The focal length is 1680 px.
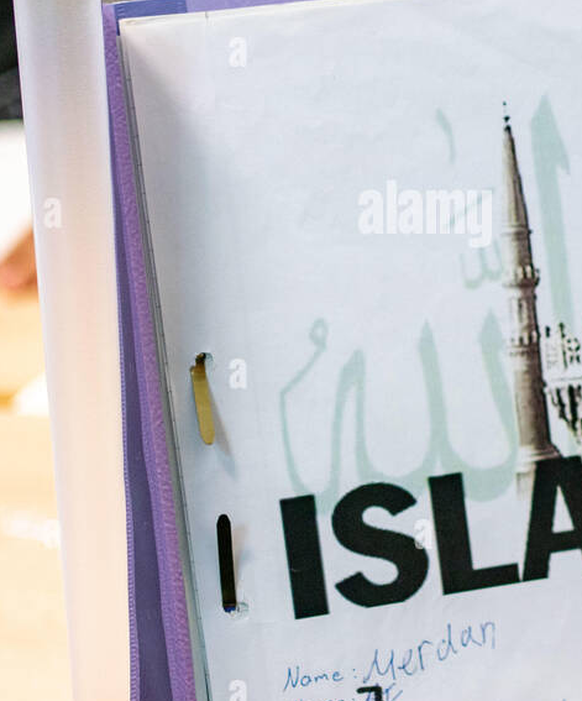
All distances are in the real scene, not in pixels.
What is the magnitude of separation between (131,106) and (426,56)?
113 millimetres

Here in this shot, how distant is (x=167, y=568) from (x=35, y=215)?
14 centimetres

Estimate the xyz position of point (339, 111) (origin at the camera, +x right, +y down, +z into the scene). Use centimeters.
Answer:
(2, -9, 62)

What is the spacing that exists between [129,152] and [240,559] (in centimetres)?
15

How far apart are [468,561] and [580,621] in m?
0.05

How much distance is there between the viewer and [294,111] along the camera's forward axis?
2.02 feet

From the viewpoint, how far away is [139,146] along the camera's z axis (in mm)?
601

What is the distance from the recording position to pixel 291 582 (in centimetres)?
63

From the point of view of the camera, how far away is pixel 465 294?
24.9 inches

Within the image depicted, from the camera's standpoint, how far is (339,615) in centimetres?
63

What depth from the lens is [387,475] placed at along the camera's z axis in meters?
0.63

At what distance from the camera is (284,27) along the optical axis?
2.00 ft

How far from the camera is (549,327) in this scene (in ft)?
2.09

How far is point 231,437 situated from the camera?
620mm

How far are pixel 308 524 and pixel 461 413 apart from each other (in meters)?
0.07

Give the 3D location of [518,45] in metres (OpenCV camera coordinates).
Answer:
(0.09, -0.12, 0.63)

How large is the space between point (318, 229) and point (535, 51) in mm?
108

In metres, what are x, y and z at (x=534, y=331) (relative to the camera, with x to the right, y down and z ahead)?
(0.09, -0.01, 0.64)
